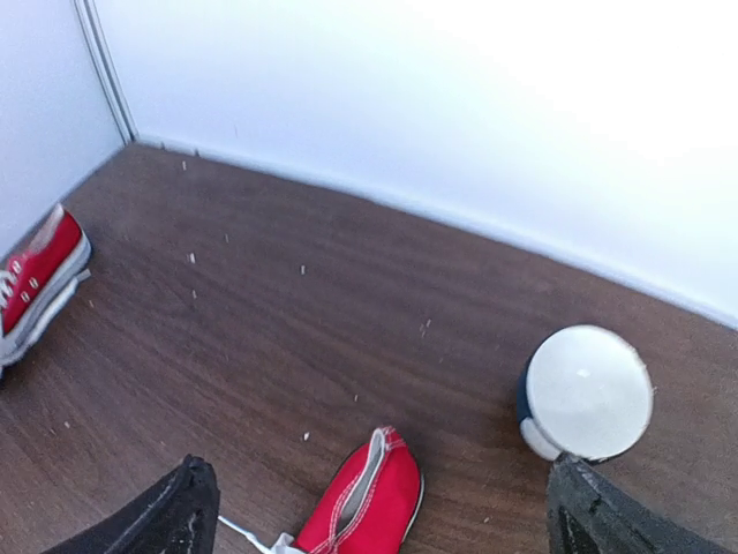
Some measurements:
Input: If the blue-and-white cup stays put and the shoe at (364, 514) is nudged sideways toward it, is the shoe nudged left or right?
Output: right
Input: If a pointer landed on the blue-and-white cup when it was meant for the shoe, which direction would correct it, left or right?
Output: left
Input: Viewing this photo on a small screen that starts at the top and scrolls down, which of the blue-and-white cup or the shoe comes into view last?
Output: the shoe
